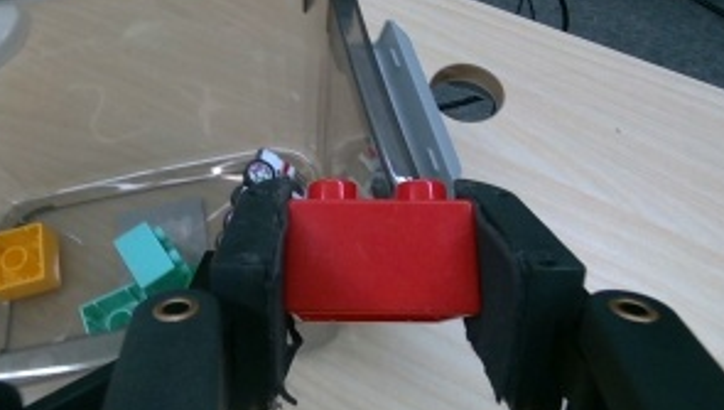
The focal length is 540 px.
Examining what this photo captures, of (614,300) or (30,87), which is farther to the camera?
(30,87)

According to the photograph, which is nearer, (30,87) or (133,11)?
(133,11)

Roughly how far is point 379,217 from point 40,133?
0.862ft

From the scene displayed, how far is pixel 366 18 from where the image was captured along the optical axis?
38.5 centimetres

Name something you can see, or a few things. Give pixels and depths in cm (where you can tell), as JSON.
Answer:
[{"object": "clear plastic bin", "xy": [114, 40]}, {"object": "orange brick", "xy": [20, 259], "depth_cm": 27.2}, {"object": "red brick", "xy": [379, 256], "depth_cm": 8.9}]

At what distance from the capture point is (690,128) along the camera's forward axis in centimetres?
34.9

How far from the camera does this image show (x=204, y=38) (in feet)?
0.82

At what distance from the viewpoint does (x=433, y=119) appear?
0.21 metres

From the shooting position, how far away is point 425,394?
26.9 cm

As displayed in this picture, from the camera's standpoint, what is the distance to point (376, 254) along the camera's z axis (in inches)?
3.51

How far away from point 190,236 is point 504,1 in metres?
1.19

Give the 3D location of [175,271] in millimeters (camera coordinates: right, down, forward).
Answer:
(-93, 33, 260)

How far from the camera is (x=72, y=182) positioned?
313mm

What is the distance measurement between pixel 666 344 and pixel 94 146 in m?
0.30

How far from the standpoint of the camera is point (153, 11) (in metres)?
0.23

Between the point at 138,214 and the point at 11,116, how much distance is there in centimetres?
8.4

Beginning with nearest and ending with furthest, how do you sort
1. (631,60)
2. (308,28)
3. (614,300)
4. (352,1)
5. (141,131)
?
(614,300)
(352,1)
(308,28)
(141,131)
(631,60)

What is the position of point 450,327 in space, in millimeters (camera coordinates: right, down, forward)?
(46, 64, 285)
